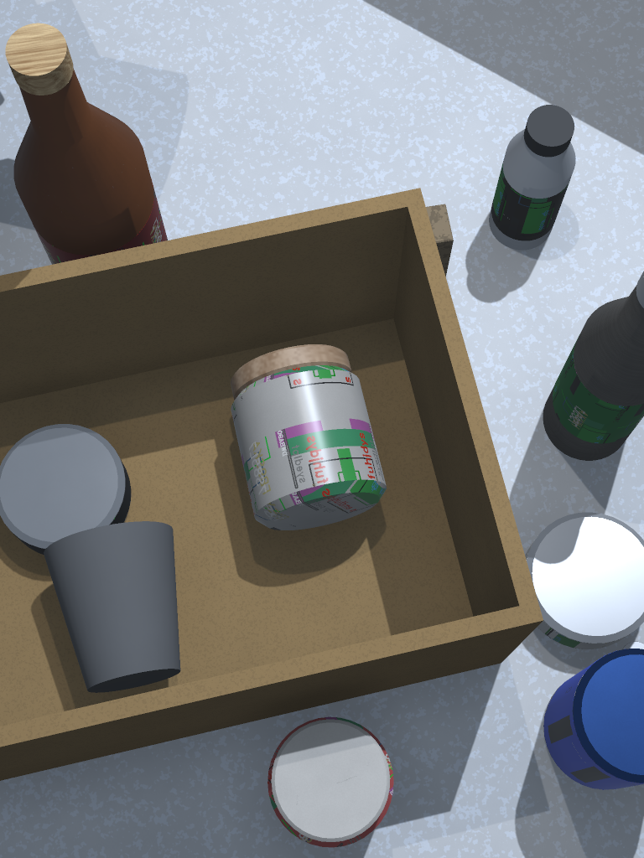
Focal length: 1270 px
Camera-to-spot at (82, 824) range? 79.7 cm
Checking: how far is the bottle located at (533, 179) from my camera right now? 82.6 cm
Depth to the jar located at (330, 782), please. 70.4 cm
distance from camera to the can located at (588, 580)? 80.8 cm
The spot at (168, 244) or the spot at (641, 210), which one's closer? the spot at (168, 244)
50 cm: is the spot at (42, 387) farther than that from the camera? True or false? true
